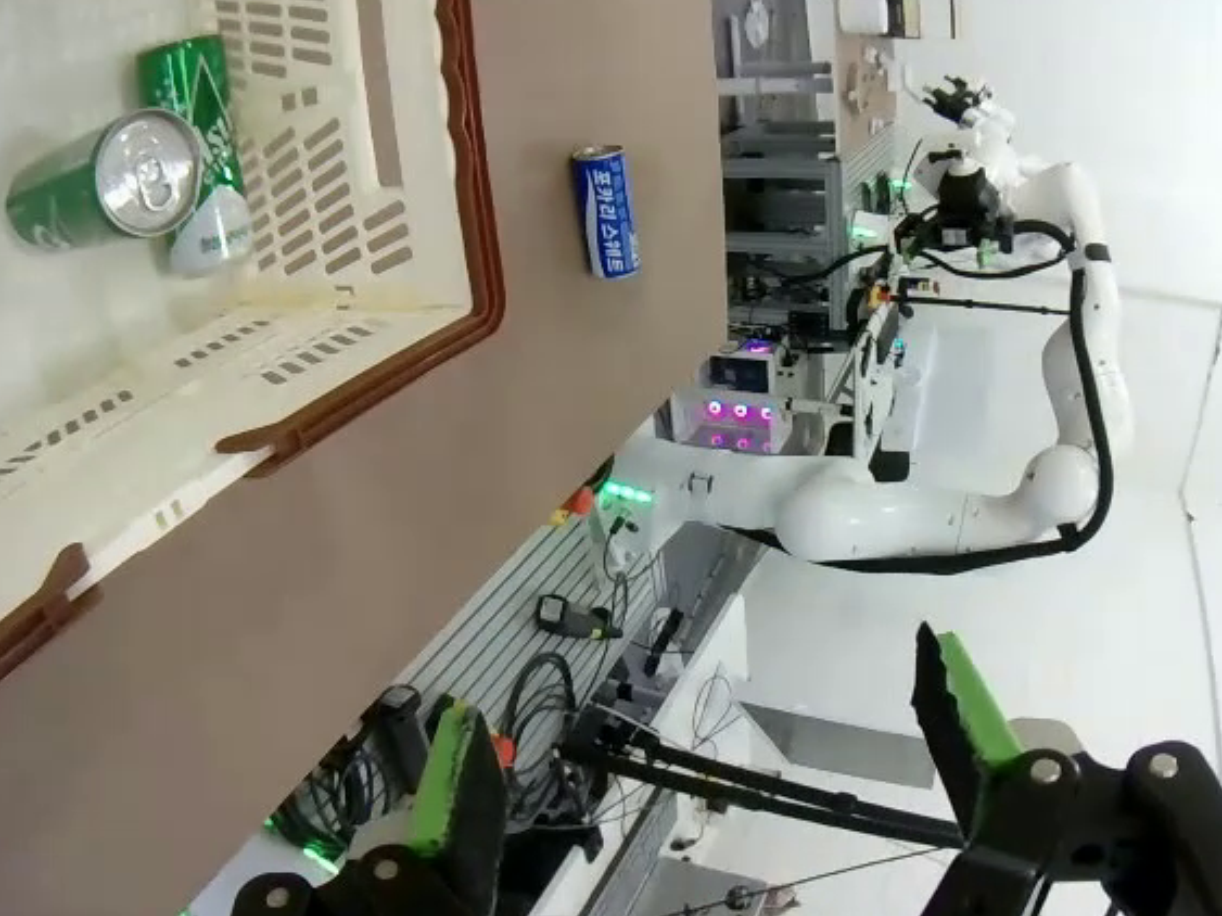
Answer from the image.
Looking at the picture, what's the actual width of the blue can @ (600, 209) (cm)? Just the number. 5.6
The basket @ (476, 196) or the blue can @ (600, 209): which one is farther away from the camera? blue can
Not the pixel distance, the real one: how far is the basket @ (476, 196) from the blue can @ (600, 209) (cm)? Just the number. 44.5
